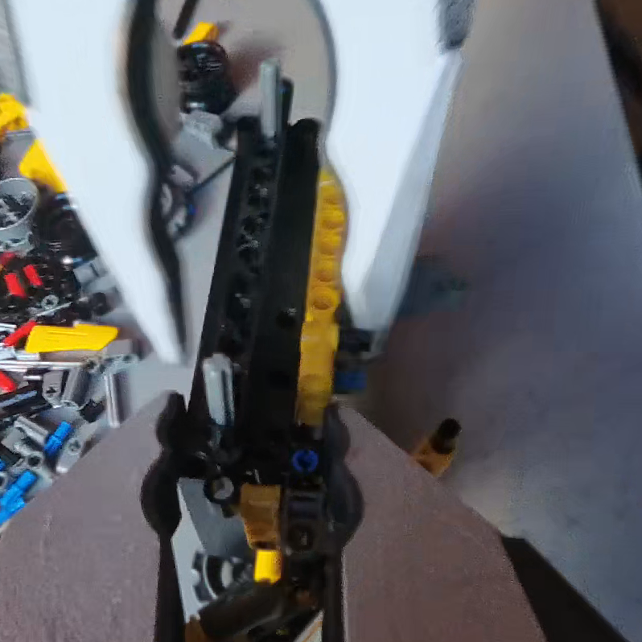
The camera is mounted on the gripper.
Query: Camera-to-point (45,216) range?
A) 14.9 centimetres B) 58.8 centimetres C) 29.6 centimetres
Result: C
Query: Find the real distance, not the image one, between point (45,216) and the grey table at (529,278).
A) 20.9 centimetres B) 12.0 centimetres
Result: A
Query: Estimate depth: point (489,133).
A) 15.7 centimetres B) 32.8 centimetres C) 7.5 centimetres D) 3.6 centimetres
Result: B
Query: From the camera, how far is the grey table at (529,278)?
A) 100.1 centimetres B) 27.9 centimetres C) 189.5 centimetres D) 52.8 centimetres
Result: B
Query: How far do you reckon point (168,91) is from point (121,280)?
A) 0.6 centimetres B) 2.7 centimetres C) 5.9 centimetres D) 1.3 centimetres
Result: C
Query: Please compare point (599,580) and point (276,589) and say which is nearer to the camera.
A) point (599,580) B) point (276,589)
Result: B
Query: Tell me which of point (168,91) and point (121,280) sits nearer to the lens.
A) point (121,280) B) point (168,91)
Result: A
